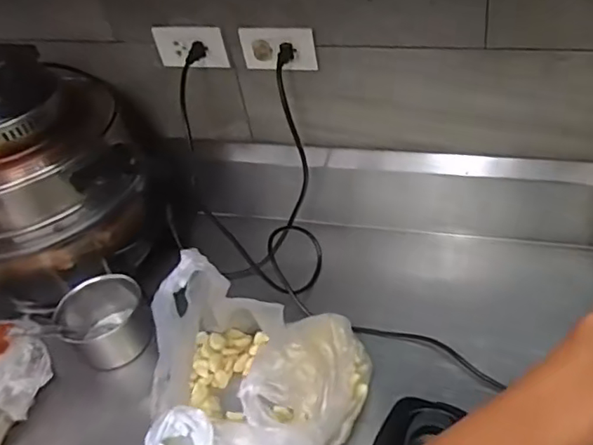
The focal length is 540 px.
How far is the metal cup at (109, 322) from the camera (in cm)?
81.9
